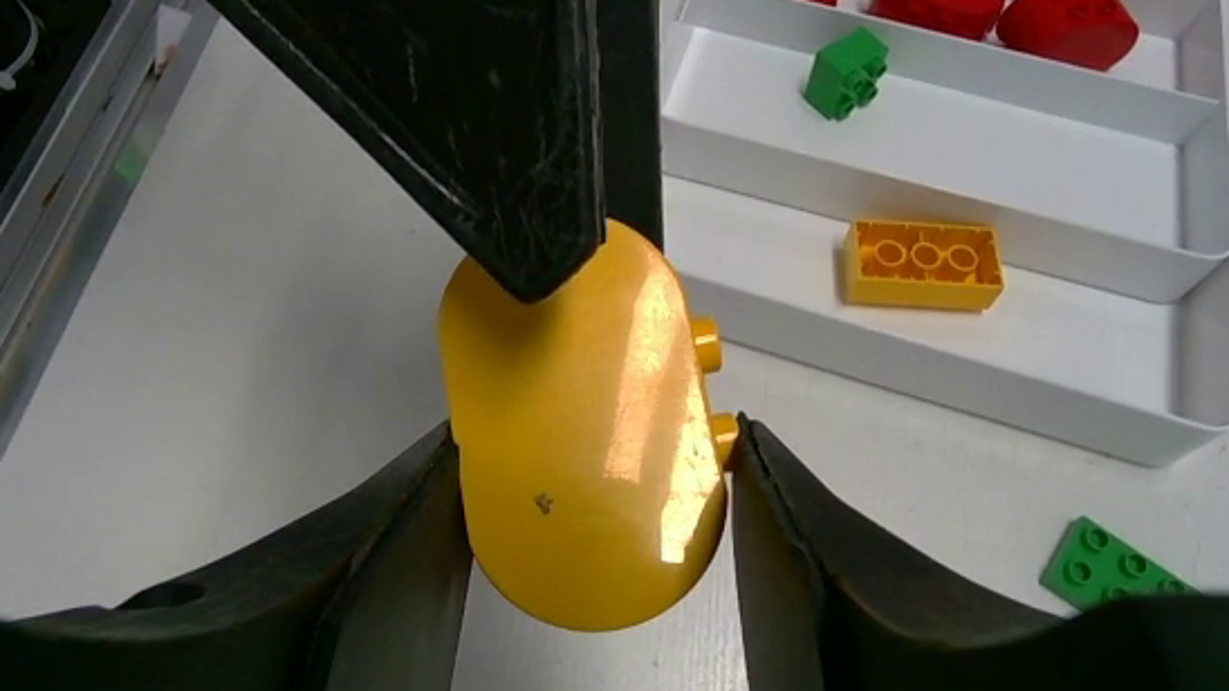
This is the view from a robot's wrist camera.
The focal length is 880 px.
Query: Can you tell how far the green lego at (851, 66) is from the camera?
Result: ~41.8 cm
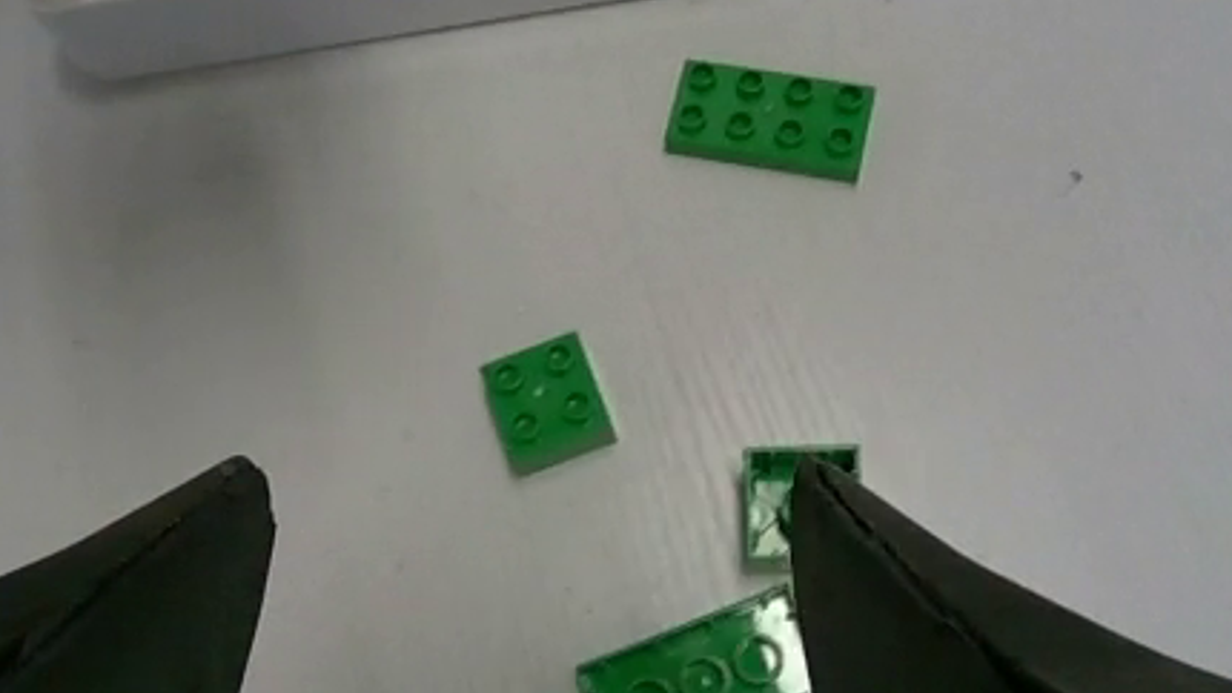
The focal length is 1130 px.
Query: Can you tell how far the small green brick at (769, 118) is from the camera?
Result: ~36.3 cm
